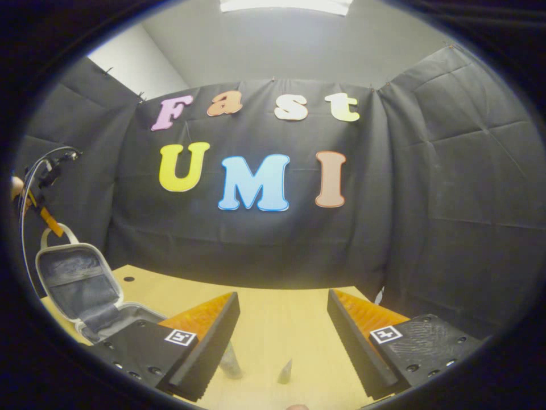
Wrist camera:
Between pixel column 256, row 290 and pixel column 245, row 149, the one lying at greater depth is pixel column 245, row 149.
Looking through the camera, pixel column 394, row 103 is about 74.3 cm away.
In camera coordinates, pixel column 412, row 136 has a depth of 66.4 cm.
The camera is separated from pixel column 263, row 175 by 87.0 cm.
